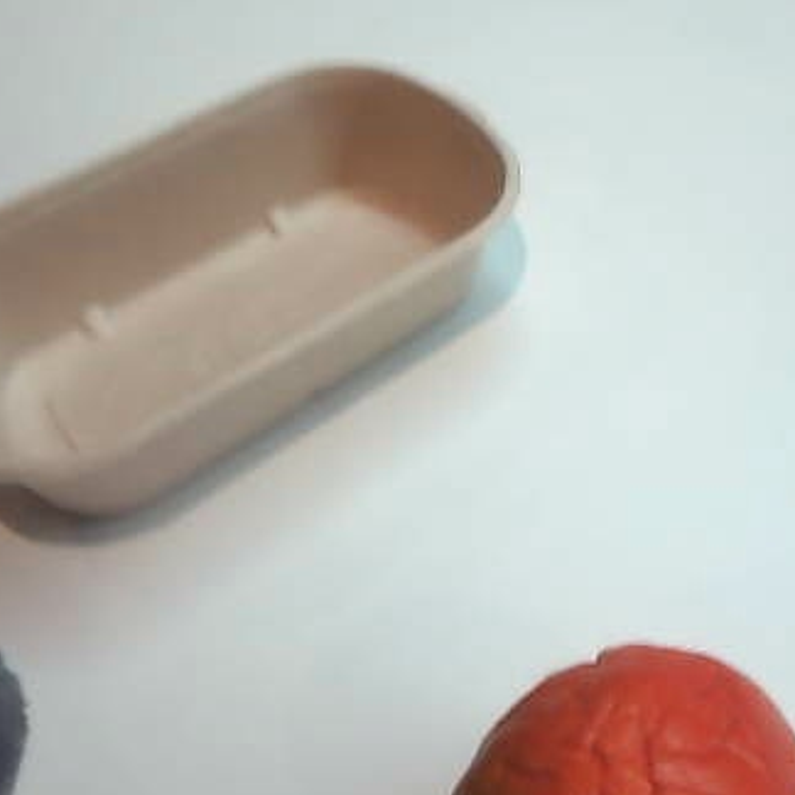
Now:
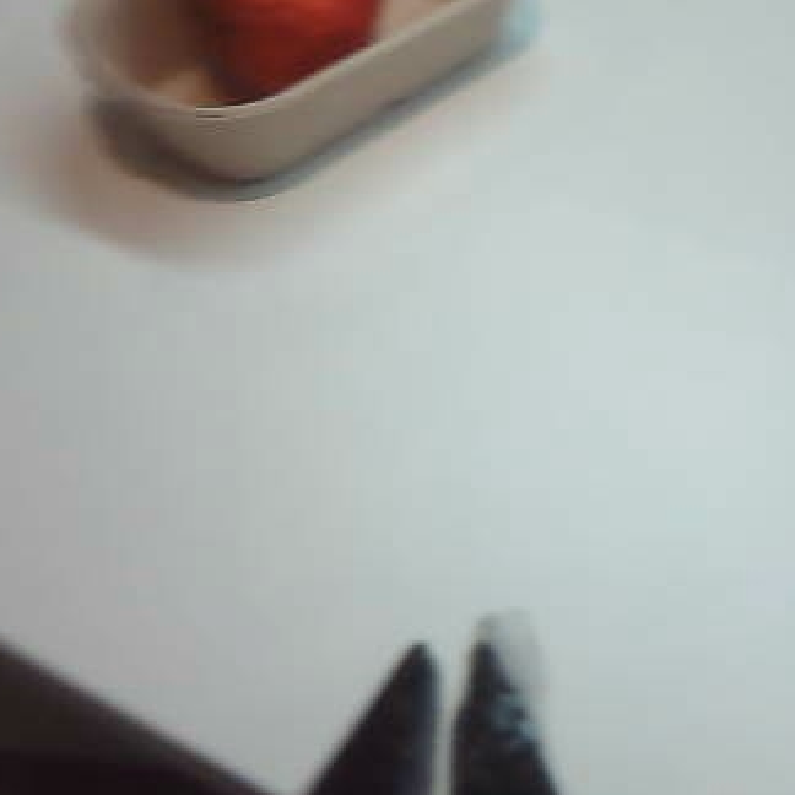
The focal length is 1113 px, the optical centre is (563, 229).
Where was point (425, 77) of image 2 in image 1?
[360, 363]
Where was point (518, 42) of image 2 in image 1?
[494, 292]
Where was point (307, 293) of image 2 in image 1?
[154, 713]
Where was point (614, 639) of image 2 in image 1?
out of view
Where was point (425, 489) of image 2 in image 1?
out of view
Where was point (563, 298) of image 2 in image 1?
hidden
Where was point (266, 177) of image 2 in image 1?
[132, 514]
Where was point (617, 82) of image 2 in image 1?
[616, 362]
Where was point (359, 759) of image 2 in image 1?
on the gripper
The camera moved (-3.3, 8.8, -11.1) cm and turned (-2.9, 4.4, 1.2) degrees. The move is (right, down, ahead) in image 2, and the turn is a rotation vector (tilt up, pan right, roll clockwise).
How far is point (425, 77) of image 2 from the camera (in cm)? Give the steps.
In image 1: (360, 363)
Lens distortion: small
Without the rotation = (360, 363) rotated by (2.9, -4.4, -1.2) degrees = (274, 313)
Disparity in y = 313 − 77 = 236 px
Pixels from centre = 313 − 229 = 84 px
Depth = (focal length × move down − pixels from centre × move ahead) ÷ disparity = (1113 × 8.8 − 84 × (-11.1)) ÷ 236 = (9794.4 − (-932.4)) ÷ 236 = 10726.8 ÷ 236 = 45.5 cm
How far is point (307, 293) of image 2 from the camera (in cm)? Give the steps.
In image 1: (154, 713)
Lens distortion: small
Without the rotation = (154, 713) rotated by (2.9, -4.4, -1.2) degrees = (74, 671)
Disparity in y = 671 − 293 = 378 px
Pixels from centre = 671 − 229 = 442 px
Depth = (focal length × move down − pixels from centre × move ahead) ÷ disparity = (1113 × 8.8 − 442 × (-11.1)) ÷ 378 = (9794.4 − (-4906.2)) ÷ 378 = 14700.6 ÷ 378 = 38.9 cm
